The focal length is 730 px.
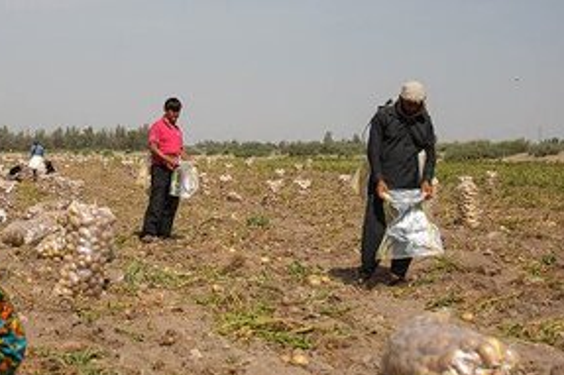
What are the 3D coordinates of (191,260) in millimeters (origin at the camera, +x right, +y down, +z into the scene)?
(-1268, 997, 10034)

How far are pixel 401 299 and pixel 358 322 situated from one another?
122cm

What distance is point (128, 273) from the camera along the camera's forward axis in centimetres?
870

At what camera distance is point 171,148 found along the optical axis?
10721 mm

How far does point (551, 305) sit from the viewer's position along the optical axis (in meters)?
7.78

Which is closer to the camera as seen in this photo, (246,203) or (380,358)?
(380,358)

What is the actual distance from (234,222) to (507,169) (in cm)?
2166

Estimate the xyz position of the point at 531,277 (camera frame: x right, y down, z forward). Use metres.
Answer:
(2.83, 1.03, 8.98)

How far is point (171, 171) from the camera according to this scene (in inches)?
441

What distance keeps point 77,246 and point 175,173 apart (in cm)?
385

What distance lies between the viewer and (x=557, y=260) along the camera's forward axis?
1086 centimetres

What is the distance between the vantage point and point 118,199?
67.2 ft

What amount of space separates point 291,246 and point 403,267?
139 inches

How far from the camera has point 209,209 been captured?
710 inches

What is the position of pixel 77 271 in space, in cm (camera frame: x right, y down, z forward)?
(-215, 89, 750)

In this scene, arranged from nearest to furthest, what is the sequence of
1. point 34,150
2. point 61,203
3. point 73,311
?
1. point 73,311
2. point 61,203
3. point 34,150

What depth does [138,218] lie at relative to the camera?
15615mm

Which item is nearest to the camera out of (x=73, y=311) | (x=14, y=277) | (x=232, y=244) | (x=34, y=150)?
(x=73, y=311)

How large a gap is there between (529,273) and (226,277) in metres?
3.61

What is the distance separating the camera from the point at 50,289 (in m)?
7.96

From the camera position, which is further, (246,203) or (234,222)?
(246,203)

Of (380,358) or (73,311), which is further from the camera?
(73,311)

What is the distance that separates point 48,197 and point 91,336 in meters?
13.9
